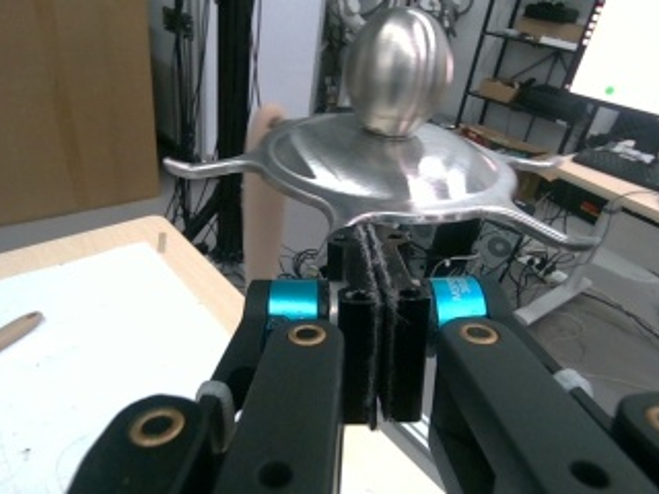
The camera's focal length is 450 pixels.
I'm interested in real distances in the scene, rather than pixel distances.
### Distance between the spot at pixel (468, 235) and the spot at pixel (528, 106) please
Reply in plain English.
Just about 4.4 feet.

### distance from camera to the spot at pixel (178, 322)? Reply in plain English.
The depth is 2.0 feet.

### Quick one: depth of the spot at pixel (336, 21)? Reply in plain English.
Roughly 8.3 feet.

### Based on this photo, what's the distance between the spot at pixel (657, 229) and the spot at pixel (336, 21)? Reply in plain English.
Looks like 6.2 feet.

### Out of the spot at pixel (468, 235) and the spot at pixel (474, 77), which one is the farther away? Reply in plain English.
the spot at pixel (474, 77)

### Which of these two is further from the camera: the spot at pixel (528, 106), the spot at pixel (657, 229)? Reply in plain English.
The spot at pixel (528, 106) is the farther one.

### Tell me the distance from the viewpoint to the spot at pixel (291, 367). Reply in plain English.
It's 0.2 feet away.

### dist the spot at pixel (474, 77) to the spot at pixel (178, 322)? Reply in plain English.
It's about 9.3 feet.

